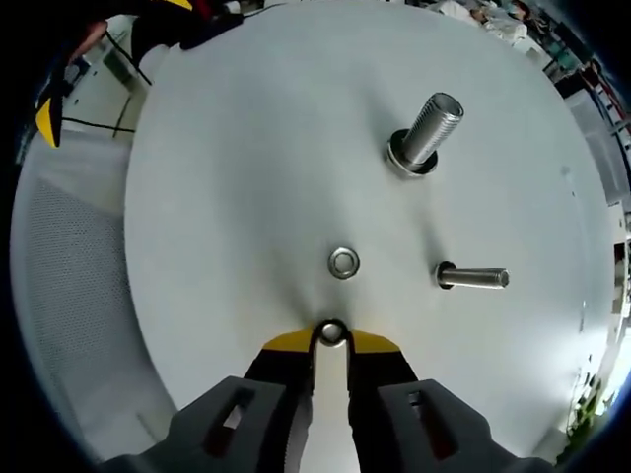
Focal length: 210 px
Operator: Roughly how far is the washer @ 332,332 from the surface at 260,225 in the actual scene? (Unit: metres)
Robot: A straight line from the washer @ 332,332 to the surface at 260,225 would be 0.082 metres long.
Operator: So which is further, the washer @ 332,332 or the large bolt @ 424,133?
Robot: Out of the washer @ 332,332 and the large bolt @ 424,133, the one further from the camera is the washer.
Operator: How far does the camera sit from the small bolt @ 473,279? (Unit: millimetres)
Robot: The distance between the lens and the small bolt @ 473,279 is 86 millimetres.
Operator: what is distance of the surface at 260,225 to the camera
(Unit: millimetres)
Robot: The distance between the lens and the surface at 260,225 is 131 millimetres.
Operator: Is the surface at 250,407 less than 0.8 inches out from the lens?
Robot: No
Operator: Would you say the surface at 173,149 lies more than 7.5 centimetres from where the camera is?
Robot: Yes
